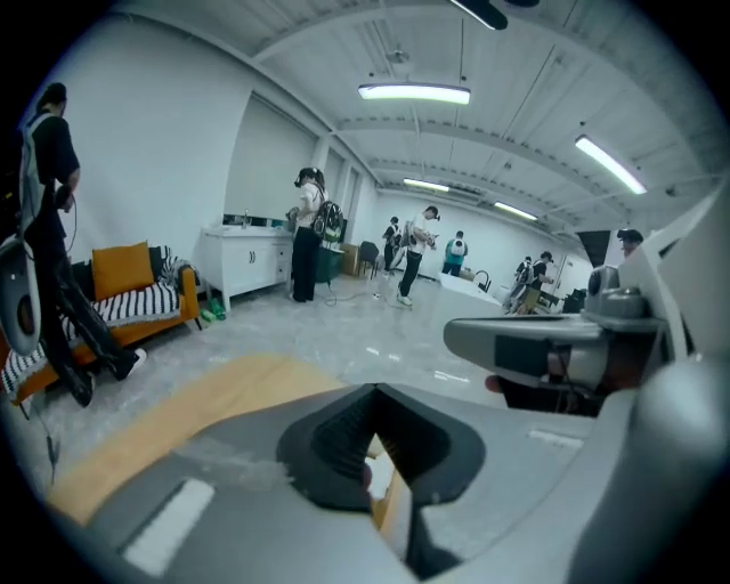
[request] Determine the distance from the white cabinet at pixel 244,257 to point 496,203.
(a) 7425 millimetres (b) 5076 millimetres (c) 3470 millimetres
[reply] b
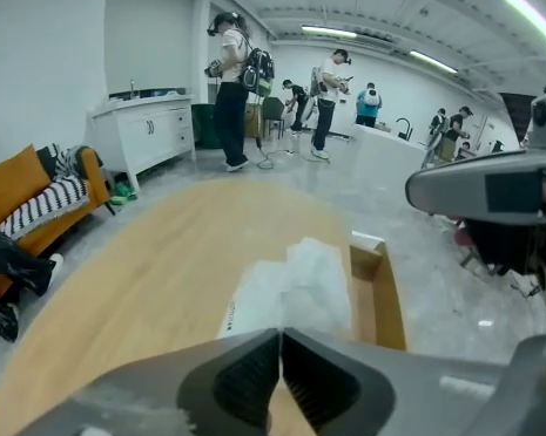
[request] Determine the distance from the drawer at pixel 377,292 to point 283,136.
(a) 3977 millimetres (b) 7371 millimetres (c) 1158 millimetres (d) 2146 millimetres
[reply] a
